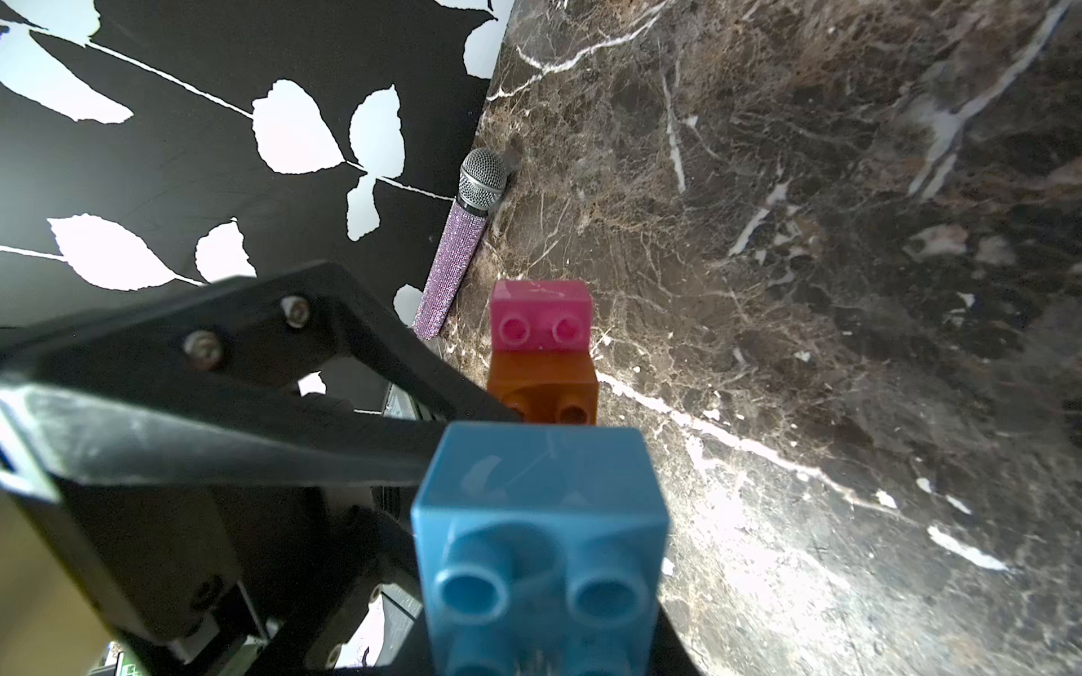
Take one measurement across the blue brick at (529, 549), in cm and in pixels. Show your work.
Physical span ≈ 3.2 cm
Endpoints: (416, 549), (665, 549)
Span in the image = 665 − 416 = 249 px
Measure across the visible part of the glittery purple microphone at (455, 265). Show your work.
Physical span ≈ 22.6 cm
Endpoints: (434, 337), (490, 151)
Span in the image = √((490 − 434)² + (337 − 151)²) = 194 px
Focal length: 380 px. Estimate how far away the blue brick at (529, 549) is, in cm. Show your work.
Depth = focal length × physical span ÷ span in the image = 380 × 3.2 ÷ 249 = 4.9 cm
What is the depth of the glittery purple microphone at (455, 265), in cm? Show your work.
Depth = focal length × physical span ÷ span in the image = 380 × 22.6 ÷ 194 = 44.3 cm
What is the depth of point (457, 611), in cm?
5.0
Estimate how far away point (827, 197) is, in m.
0.174
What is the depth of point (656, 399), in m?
0.236
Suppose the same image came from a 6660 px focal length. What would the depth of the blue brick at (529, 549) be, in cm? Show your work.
Depth = focal length × physical span ÷ span in the image = 6660 × 3.2 ÷ 249 = 85.6 cm
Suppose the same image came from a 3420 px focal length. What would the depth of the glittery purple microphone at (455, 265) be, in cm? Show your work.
Depth = focal length × physical span ÷ span in the image = 3420 × 22.6 ÷ 194 = 398.4 cm
